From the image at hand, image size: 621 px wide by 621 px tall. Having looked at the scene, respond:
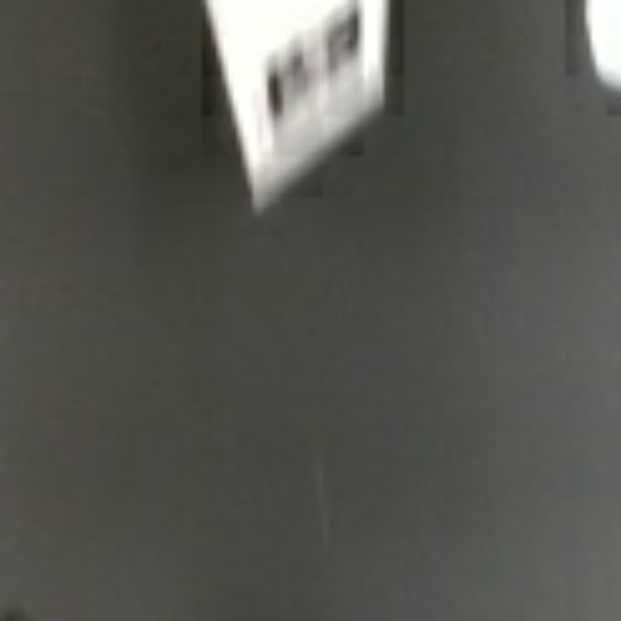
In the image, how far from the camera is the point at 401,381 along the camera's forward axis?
16.2cm

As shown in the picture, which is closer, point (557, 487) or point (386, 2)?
point (557, 487)

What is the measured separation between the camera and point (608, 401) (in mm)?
159

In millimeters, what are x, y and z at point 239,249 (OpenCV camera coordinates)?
(-15, -7, 169)

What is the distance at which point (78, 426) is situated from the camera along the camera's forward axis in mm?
164

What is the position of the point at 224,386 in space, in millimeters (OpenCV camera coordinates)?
(-18, 9, 163)

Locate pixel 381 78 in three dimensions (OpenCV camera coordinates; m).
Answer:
(0.015, -0.029, 0.173)

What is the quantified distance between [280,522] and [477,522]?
0.04 meters

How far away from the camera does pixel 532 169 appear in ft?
0.55

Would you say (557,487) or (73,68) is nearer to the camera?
(557,487)

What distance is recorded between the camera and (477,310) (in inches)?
6.45

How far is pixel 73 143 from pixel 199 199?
2.9 cm

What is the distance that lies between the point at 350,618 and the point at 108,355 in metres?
0.06

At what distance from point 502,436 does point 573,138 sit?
0.133 feet

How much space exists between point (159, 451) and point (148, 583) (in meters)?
0.01

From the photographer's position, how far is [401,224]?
168 mm

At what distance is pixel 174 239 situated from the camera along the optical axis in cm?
17.0

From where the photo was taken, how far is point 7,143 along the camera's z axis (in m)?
0.18

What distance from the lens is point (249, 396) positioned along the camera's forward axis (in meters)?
0.16
